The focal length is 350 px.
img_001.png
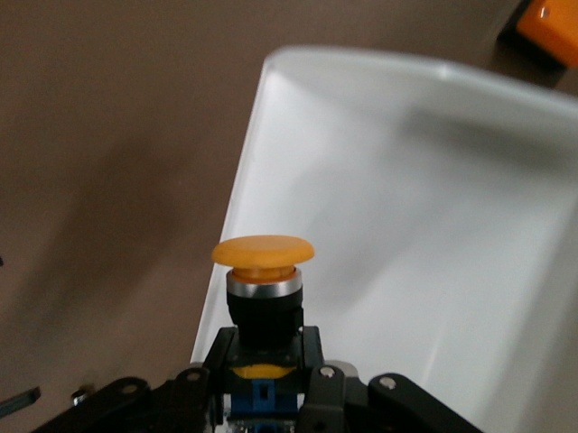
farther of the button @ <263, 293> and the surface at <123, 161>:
the surface at <123, 161>
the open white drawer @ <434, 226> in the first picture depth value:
25.1 centimeters
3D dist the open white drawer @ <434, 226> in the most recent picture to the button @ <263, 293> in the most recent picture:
17.2 centimeters
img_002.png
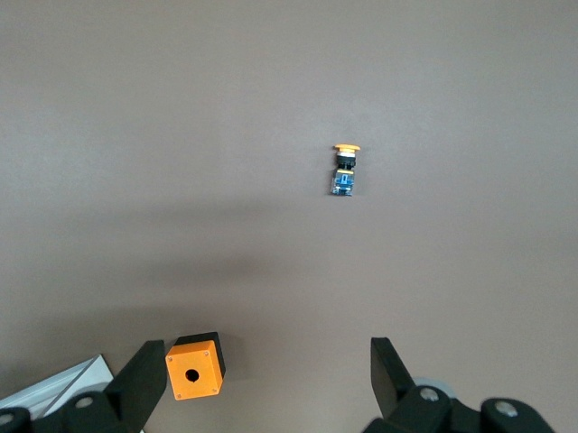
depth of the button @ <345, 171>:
53.0 centimeters
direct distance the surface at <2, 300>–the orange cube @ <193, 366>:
36.1 centimeters
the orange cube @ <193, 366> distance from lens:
54.5 centimeters
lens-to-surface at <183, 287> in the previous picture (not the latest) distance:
43.4 centimeters
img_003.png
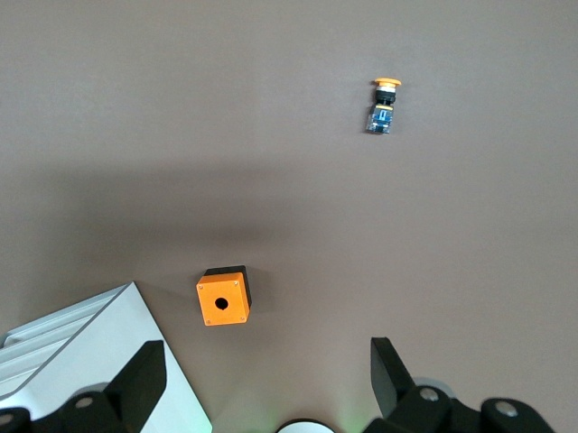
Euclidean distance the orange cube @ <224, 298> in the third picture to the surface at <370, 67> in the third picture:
42.8 centimeters
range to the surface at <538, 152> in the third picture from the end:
22.7 centimeters
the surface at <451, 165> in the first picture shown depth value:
24.5 centimeters
